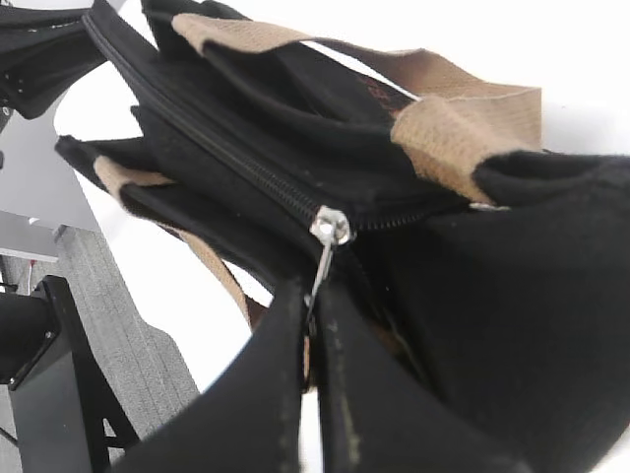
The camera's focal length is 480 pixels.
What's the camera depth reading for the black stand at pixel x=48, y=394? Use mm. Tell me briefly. About 543 millimeters.
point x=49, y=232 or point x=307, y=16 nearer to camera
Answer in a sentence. Point x=307, y=16 is closer.
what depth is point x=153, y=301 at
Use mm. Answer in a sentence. Its depth is about 488 millimeters.
